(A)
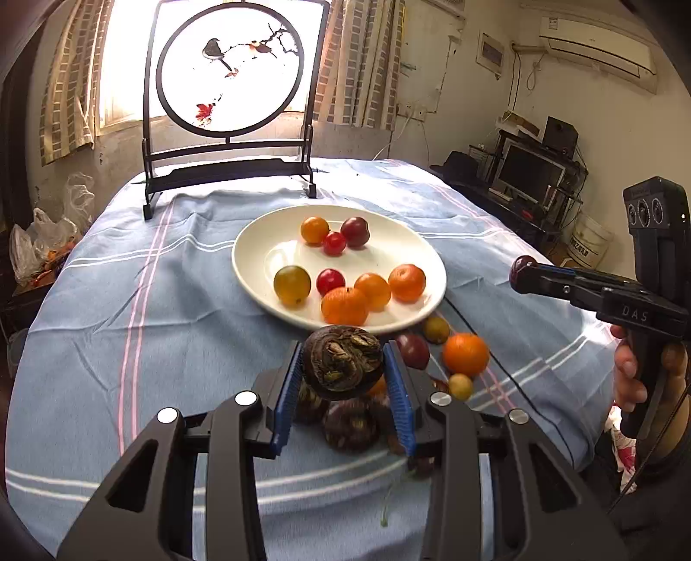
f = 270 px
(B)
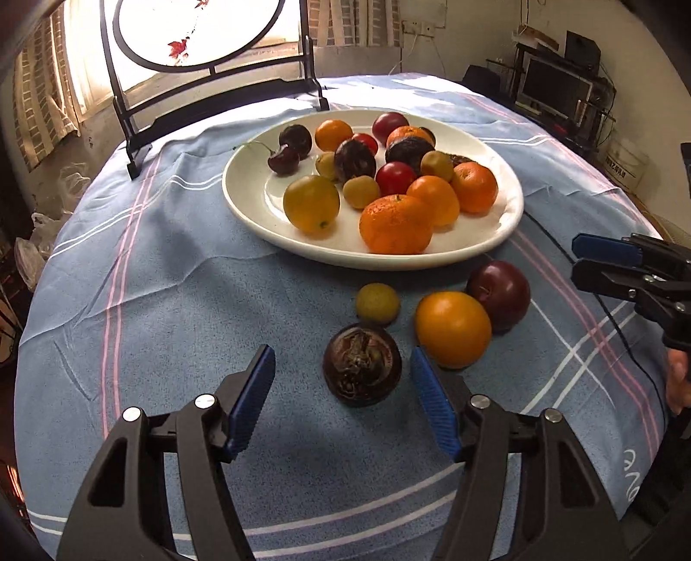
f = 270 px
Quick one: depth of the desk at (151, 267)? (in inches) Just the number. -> 6.9
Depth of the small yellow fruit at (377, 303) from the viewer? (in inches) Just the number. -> 5.3
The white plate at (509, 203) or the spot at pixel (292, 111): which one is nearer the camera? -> white plate at (509, 203)
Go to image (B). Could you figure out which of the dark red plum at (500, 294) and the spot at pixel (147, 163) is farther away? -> spot at pixel (147, 163)
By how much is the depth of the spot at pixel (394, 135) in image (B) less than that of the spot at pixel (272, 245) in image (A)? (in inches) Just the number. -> 5.1
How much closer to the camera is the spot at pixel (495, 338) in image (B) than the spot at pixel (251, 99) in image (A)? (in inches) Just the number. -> 11.0
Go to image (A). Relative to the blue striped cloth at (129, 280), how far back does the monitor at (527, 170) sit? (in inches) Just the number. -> 38.1
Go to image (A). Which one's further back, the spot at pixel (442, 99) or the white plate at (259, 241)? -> spot at pixel (442, 99)
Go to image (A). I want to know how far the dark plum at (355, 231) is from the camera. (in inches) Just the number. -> 13.9
